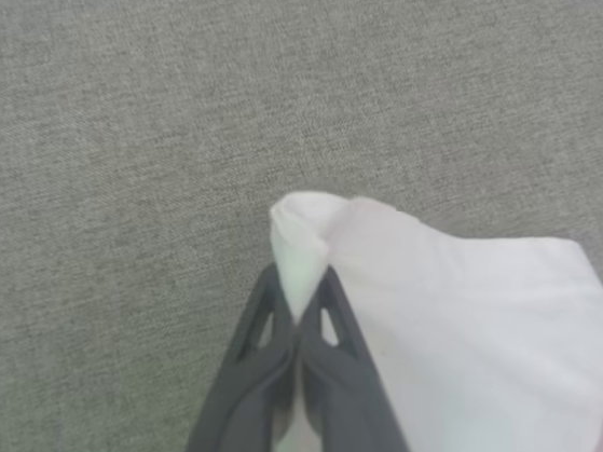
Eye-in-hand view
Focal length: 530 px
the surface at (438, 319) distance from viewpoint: 15.6 cm
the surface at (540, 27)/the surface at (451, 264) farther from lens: the surface at (540, 27)
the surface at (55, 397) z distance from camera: 14.7 cm
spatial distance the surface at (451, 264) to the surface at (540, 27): 10.4 cm
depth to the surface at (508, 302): 16.1 cm
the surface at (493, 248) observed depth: 16.7 cm
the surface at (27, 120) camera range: 16.8 cm
